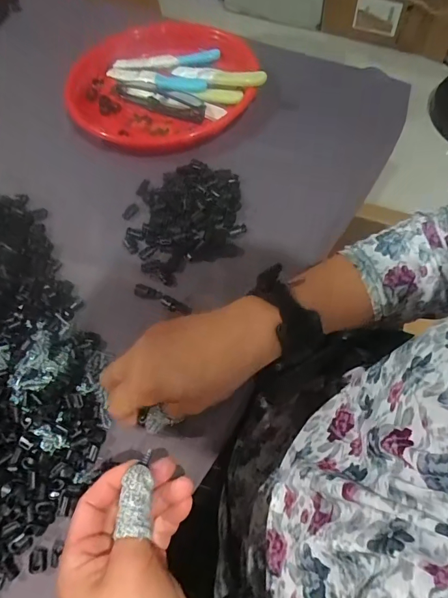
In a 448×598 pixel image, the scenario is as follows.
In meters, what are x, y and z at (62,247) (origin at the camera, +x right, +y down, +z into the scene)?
(-0.180, -0.057, 0.429)

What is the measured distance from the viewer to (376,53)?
5.306ft

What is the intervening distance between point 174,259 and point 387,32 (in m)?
1.774

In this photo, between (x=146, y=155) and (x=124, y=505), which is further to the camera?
(x=146, y=155)

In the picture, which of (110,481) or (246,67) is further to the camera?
(246,67)

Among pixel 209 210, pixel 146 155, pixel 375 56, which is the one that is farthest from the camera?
pixel 375 56

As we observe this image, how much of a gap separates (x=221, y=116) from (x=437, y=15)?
1.329 meters

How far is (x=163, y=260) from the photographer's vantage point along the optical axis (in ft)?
1.339

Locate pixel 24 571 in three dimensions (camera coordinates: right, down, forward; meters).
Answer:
(-0.149, 0.204, 0.288)

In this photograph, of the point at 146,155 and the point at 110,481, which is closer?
the point at 110,481

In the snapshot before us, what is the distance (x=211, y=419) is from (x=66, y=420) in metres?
0.120

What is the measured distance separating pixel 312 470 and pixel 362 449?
0.037 m

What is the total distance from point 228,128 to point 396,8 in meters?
1.570

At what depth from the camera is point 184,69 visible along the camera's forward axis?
21.99 inches

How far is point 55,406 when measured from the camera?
322 millimetres

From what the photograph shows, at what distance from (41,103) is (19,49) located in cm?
9.5

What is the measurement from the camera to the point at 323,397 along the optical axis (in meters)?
0.428

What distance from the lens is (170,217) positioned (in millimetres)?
432

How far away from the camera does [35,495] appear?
30.1cm

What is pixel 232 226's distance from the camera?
1.401ft

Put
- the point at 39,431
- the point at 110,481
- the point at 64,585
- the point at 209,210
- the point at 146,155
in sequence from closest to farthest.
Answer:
1. the point at 64,585
2. the point at 110,481
3. the point at 39,431
4. the point at 209,210
5. the point at 146,155

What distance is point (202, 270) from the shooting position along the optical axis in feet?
1.327

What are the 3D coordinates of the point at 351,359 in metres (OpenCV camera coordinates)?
(0.143, 0.067, 0.431)
